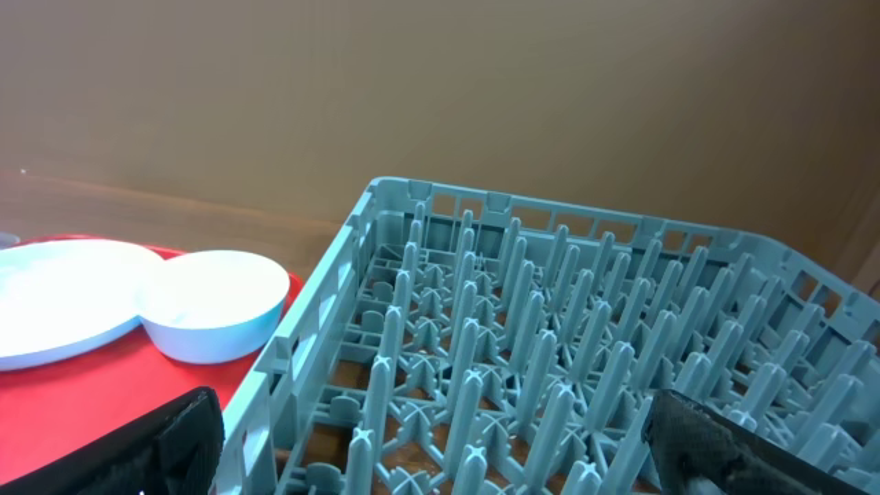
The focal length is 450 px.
Width of the blue bowl at (213,305) please. (Unit: centimetres) around 10.3 centimetres
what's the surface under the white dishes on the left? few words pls a red tray or mat
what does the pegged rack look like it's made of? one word plastic
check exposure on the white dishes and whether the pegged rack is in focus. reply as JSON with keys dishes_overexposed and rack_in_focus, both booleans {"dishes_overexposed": true, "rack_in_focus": true}
